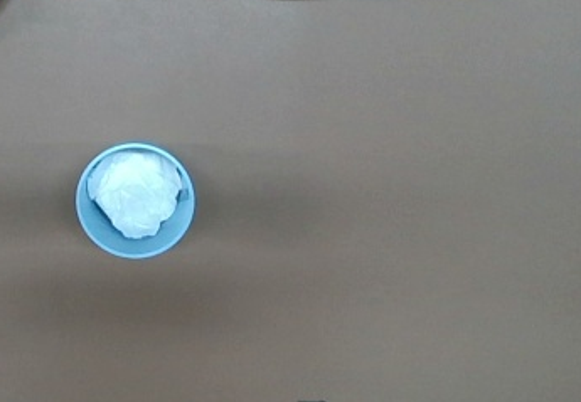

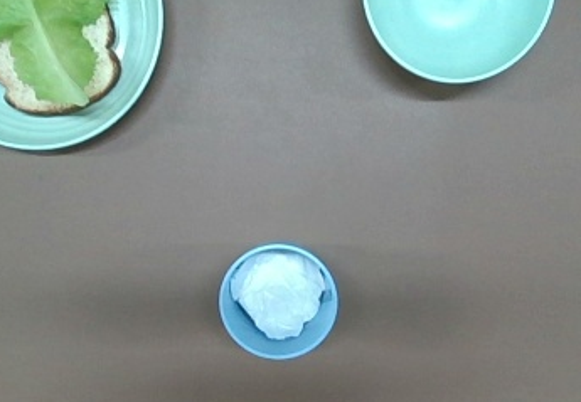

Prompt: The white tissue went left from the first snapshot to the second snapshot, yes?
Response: No

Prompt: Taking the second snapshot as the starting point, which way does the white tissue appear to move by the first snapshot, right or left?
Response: Left

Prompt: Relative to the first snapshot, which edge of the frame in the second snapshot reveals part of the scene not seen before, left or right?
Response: Left

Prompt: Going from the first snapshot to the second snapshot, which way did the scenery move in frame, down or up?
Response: Down

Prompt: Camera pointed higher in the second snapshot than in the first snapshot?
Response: Yes

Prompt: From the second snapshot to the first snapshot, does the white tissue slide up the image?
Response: Yes

